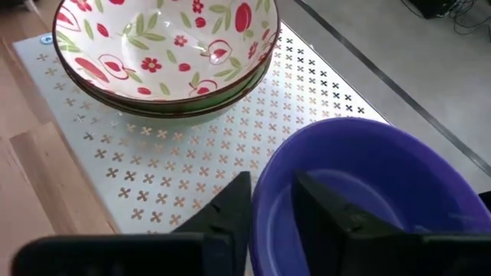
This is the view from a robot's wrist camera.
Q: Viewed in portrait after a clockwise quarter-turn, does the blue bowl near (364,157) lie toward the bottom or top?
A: Bottom.
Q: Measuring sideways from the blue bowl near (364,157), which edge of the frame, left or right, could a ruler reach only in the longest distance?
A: Left.
